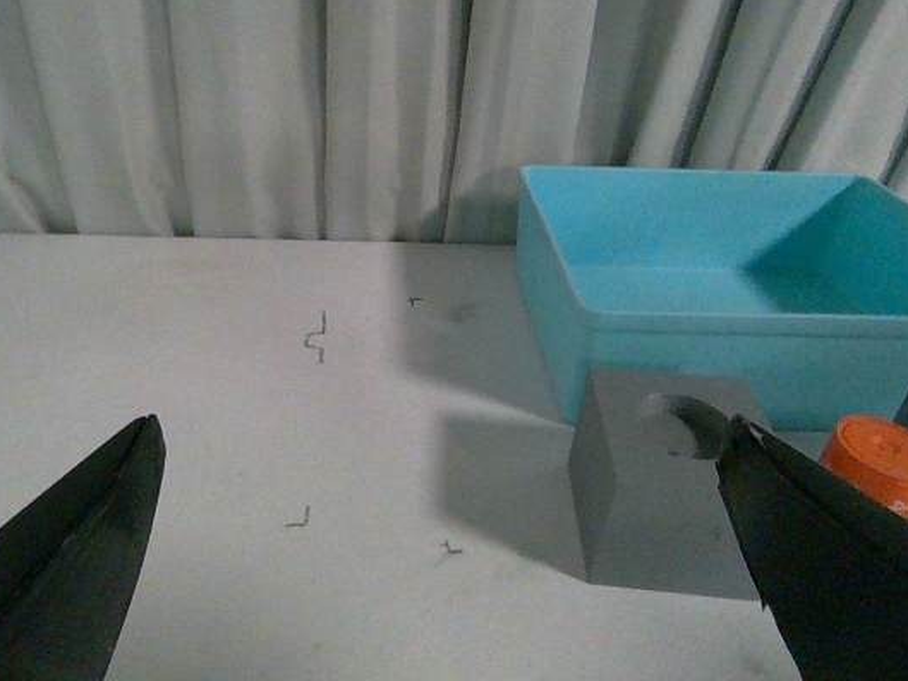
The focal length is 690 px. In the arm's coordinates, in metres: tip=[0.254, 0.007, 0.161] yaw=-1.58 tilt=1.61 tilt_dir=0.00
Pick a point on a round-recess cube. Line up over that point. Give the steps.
Round-recess cube: at (656, 482)
Where the gripper would land: below the image
Error right in the image ≈ 0.137 m
Error up in the image ≈ 0.165 m
Image right, in the arm's axes = (cos(yaw), sin(yaw)) = (cos(-1.58), sin(-1.58)) = (-0.009, -1.000)
Image up, in the arm's axes = (-sin(yaw), cos(yaw)) = (1.000, -0.009)
Move = error right × image right + error up × image up = 0.137 × (-0.009, -1.000) + 0.165 × (1.000, -0.009) = (0.164, -0.138) m
New position = tip + move = (0.254, 0.007) + (0.164, -0.138) = (0.418, -0.131) m
Distance to move = √(0.164² + (-0.138)²) = 0.214 m
Lined up before moving (within 0.02 m)? 0.214 ≥ 0.02, so no
